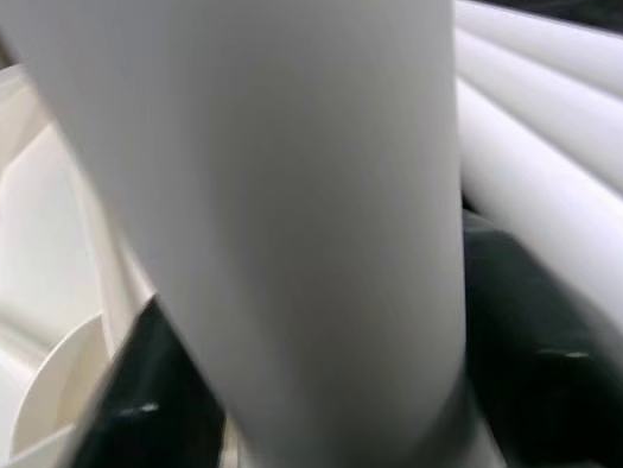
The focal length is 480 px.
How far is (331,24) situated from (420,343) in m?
0.036

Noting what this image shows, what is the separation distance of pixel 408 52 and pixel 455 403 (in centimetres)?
4.4

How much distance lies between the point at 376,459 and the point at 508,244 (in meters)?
0.035

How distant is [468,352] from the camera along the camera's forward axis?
0.064 metres

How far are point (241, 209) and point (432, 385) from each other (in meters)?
0.032

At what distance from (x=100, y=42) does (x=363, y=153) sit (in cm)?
2.8

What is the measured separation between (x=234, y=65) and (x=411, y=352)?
37 millimetres

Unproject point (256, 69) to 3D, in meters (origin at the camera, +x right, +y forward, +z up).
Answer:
(-0.005, 0.044, 0.015)

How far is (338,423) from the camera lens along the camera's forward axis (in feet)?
0.196

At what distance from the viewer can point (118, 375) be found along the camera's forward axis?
63 millimetres

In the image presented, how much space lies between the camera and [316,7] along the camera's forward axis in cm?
4.2

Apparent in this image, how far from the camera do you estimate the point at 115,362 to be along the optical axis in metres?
0.067

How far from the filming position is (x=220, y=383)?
0.062 metres

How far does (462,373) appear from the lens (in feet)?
0.209

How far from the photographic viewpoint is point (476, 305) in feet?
0.202

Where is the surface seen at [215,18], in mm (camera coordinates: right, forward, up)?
(-8, 41, 19)

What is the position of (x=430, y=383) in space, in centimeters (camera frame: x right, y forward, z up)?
(1.4, 6.0, -1.8)

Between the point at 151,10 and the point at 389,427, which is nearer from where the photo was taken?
the point at 151,10

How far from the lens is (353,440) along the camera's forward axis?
0.062 metres
